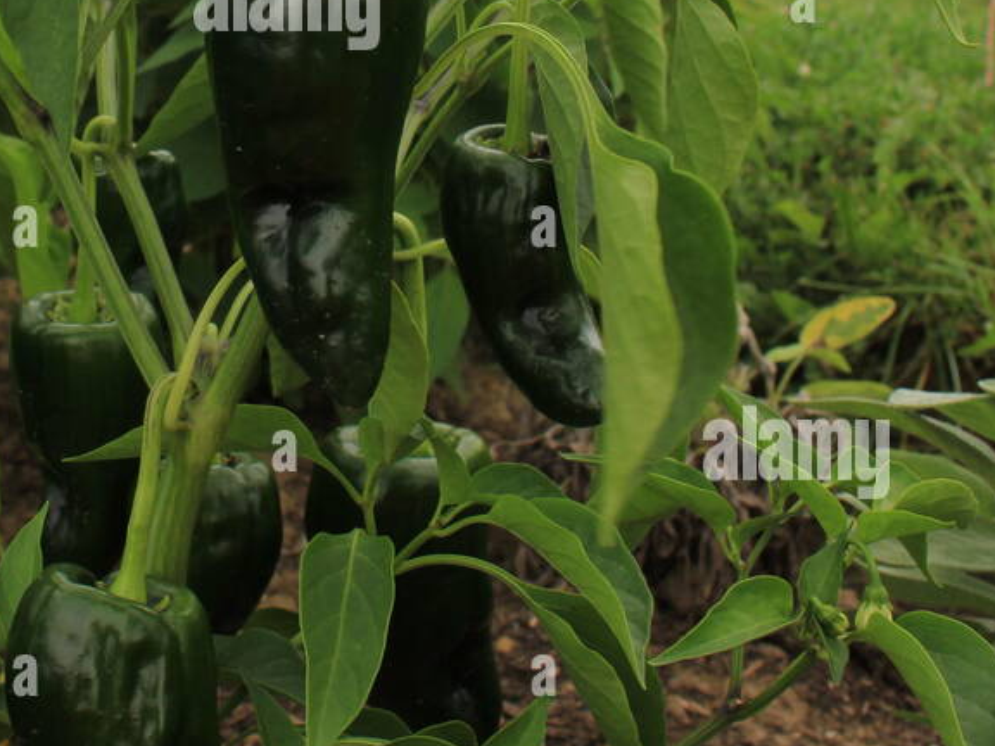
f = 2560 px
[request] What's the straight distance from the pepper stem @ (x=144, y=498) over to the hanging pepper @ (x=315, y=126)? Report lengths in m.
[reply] 0.133 m
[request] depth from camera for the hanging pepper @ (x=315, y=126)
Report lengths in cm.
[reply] 57.7 cm
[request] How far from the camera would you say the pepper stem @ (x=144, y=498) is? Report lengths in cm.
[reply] 65.6 cm
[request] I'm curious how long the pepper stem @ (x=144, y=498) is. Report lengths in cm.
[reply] 5.7 cm
